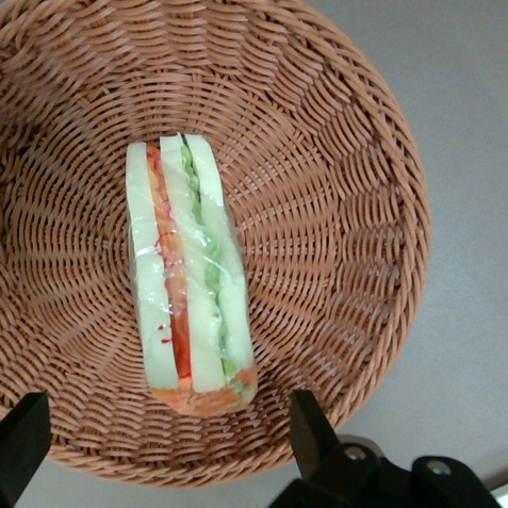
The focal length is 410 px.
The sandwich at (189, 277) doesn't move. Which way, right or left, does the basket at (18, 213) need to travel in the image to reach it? Right
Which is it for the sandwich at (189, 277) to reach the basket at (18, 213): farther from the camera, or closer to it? Farther
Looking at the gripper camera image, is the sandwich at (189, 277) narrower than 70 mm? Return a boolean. True
